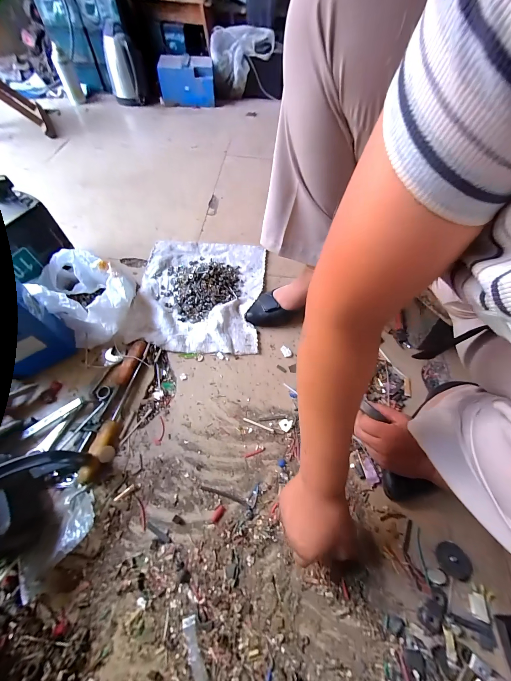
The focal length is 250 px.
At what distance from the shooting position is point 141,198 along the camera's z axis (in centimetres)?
73.4

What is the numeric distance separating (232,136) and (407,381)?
1.105 meters

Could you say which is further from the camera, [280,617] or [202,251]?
[202,251]

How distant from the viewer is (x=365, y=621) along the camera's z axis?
1.090 feet

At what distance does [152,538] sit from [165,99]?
157.1 centimetres

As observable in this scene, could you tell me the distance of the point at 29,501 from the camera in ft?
1.184

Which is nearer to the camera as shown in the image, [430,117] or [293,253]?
[430,117]

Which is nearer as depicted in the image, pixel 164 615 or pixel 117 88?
pixel 164 615

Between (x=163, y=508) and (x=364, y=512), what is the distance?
1.027 feet

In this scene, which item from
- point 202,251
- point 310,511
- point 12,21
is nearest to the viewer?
point 310,511

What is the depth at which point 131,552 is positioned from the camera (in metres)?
0.361

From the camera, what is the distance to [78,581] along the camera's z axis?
0.346m

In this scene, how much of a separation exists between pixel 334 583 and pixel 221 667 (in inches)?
6.58

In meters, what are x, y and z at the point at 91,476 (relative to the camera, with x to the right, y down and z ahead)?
(-0.256, 0.212, 0.393)

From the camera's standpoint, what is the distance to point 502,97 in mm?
98

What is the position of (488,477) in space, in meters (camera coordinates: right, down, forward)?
(0.175, 0.103, 0.189)

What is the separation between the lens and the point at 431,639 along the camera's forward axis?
32.3cm

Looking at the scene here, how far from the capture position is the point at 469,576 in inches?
14.19

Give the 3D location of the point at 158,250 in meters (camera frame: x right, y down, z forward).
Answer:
(-0.250, -0.233, 0.649)

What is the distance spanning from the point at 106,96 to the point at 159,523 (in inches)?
65.75

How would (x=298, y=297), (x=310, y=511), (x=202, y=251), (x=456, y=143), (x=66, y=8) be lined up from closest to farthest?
(x=456, y=143)
(x=310, y=511)
(x=298, y=297)
(x=202, y=251)
(x=66, y=8)

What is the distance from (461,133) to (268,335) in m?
0.451

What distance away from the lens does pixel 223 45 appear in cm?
106.6
